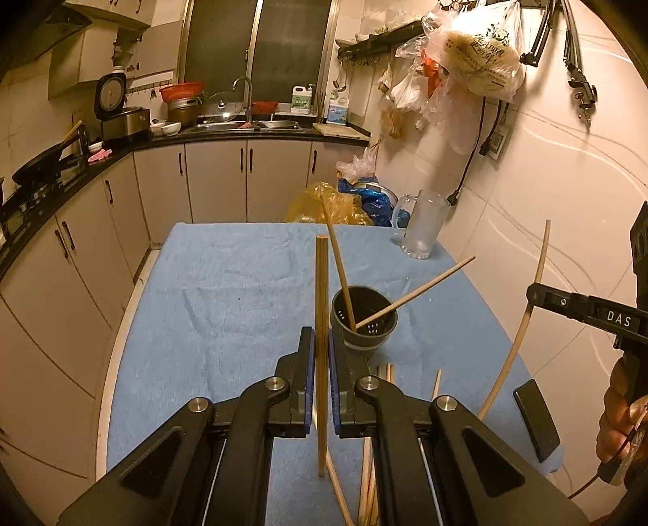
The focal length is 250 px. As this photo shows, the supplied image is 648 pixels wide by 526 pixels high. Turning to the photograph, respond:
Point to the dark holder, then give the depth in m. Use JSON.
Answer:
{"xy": [364, 303], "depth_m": 0.321}

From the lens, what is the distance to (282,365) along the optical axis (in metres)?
0.086

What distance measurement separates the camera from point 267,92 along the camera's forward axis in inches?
58.42

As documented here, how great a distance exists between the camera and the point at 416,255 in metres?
0.569

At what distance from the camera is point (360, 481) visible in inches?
8.11

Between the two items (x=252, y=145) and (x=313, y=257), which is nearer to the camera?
(x=313, y=257)

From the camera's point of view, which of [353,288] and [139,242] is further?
[139,242]

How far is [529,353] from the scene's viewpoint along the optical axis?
44.5 cm

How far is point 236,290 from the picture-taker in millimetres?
405

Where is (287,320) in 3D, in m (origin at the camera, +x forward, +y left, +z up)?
(0.377, 0.054, -0.078)

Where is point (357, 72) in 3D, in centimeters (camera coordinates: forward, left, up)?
(127.7, -23.8, 133.9)

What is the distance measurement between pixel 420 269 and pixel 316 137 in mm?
1068

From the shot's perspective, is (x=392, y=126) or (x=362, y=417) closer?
(x=362, y=417)

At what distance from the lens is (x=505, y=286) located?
0.542m

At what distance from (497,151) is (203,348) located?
0.811 m

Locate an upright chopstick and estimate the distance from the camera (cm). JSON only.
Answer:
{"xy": [321, 307], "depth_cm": 11.4}

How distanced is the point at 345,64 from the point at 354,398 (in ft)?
6.495

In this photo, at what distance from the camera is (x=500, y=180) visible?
20.66 inches

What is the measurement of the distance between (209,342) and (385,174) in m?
1.138
